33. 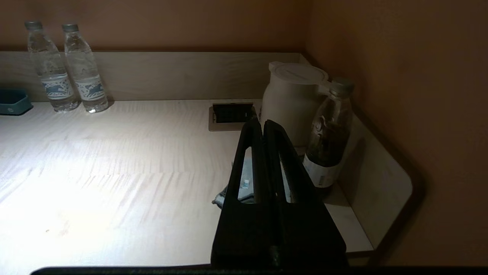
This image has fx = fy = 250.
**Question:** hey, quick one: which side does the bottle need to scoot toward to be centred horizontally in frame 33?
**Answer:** Right.

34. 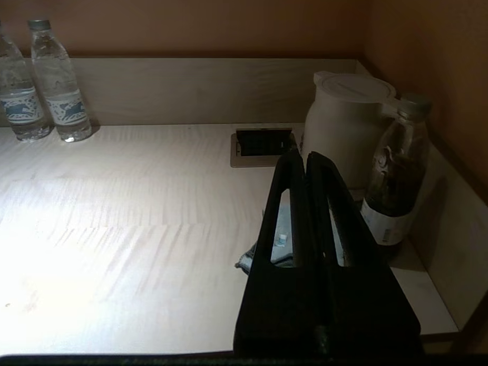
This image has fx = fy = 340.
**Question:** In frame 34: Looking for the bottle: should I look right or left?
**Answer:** Left.

